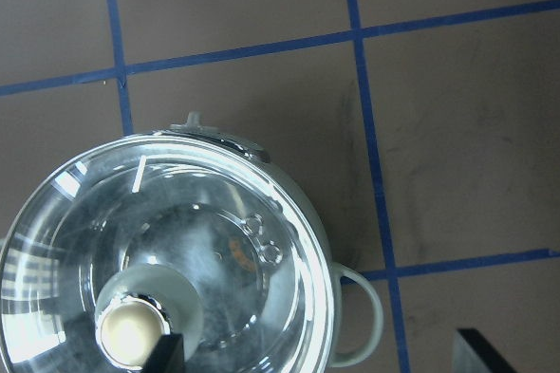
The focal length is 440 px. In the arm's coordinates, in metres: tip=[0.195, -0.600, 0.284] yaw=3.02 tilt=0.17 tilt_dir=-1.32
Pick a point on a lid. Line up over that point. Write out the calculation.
Lid: at (179, 204)
Going straight down, the gripper lands at: (313, 274)
Offset right in the picture ≈ -0.115 m
Offset up in the picture ≈ 0.051 m
Picture right, in the arm's axes = (cos(yaw), sin(yaw)) = (cos(3.02), sin(3.02)) = (-0.993, 0.121)
Picture up, in the arm's axes = (-sin(yaw), cos(yaw)) = (-0.121, -0.993)
Move = offset right × picture right + offset up × picture up = -0.115 × (-0.993, 0.121) + 0.051 × (-0.121, -0.993) = (0.108, -0.065) m
New position = tip + move = (0.195, -0.600) + (0.108, -0.065) = (0.303, -0.665) m
Length of the move = √(0.108² + (-0.065)²) = 0.126 m
Lined up to begin with (within 0.02 m)? 0.126 ≥ 0.02, so no
